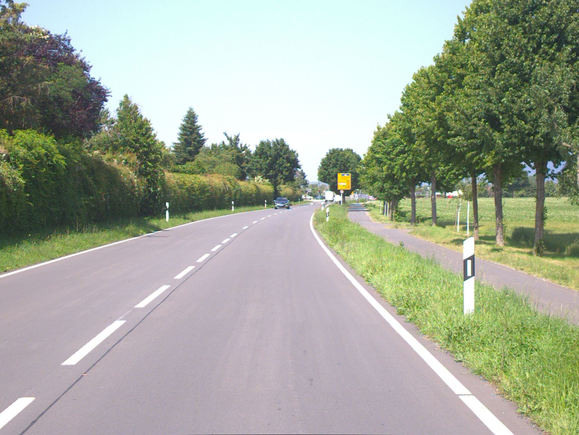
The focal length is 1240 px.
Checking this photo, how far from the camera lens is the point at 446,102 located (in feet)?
176

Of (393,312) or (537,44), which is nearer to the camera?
(393,312)

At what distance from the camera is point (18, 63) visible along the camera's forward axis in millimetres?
40863

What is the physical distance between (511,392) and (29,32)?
122 ft

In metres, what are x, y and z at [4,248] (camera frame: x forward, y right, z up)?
(28.65, -6.58, -0.72)

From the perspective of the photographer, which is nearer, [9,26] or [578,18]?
[9,26]

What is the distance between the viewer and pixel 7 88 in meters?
42.9

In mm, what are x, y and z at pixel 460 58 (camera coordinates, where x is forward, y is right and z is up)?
(54799, 7565, 6947)

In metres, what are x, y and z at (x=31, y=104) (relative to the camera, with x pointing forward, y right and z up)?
(41.34, -8.61, 3.75)

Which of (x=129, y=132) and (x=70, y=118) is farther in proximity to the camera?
(x=129, y=132)

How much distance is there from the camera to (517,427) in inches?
332

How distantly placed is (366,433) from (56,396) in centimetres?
264

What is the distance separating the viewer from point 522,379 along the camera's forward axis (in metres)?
9.71

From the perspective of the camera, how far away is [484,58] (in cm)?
5310

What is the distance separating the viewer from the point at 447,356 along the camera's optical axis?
1199 centimetres

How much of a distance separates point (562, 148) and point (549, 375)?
123ft

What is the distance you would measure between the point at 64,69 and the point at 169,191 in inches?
1062

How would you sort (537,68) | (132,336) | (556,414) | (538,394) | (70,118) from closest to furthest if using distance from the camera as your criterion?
(556,414) → (538,394) → (132,336) → (537,68) → (70,118)

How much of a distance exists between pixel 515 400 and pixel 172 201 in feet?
218

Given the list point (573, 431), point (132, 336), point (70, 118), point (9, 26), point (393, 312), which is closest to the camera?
point (573, 431)

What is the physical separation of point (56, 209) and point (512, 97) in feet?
57.0

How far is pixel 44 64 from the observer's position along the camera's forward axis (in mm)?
42417

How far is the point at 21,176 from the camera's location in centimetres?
3395
